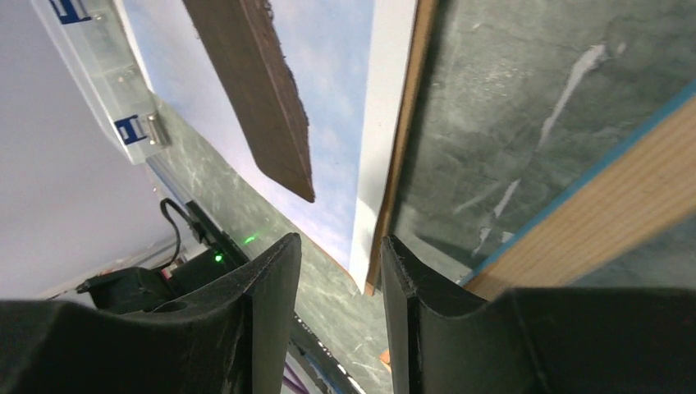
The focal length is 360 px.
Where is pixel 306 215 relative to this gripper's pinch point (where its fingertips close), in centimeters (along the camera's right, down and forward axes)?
(-2.3, -0.7, 6.3)

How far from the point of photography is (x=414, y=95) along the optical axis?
0.114m

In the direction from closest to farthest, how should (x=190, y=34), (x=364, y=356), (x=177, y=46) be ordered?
(x=190, y=34) → (x=177, y=46) → (x=364, y=356)

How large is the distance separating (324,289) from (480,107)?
0.652ft

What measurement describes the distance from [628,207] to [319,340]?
31.7 cm

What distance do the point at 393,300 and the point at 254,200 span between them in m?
0.216

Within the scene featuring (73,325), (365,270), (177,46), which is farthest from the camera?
(177,46)

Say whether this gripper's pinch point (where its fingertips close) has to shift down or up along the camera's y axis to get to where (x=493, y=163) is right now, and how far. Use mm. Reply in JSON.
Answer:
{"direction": "up", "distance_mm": 28}

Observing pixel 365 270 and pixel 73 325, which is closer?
pixel 73 325

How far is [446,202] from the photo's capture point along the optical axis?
5.19 inches

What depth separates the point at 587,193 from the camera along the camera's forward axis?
7.2cm

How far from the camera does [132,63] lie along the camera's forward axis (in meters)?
0.359

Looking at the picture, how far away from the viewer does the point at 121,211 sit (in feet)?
2.053

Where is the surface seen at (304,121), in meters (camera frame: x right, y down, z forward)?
(-0.023, -0.035, 0.166)

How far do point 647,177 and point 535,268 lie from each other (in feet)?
0.118

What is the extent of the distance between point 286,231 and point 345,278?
0.218 feet

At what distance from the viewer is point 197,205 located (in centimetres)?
45.6

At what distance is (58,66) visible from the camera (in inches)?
17.33

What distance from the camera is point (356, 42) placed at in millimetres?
120

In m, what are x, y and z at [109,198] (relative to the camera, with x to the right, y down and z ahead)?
(-0.413, 0.005, 0.595)

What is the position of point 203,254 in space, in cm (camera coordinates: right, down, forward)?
(-18.0, 7.1, 42.2)

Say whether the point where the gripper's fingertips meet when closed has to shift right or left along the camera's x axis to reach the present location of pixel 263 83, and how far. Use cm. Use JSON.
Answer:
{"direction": "left", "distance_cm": 4.0}

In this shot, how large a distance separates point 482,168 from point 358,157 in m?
0.054

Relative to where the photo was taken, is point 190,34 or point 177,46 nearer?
point 190,34

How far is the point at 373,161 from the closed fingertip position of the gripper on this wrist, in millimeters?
35

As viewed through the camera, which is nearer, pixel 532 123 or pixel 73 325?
pixel 73 325

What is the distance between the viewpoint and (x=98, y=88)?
346 millimetres
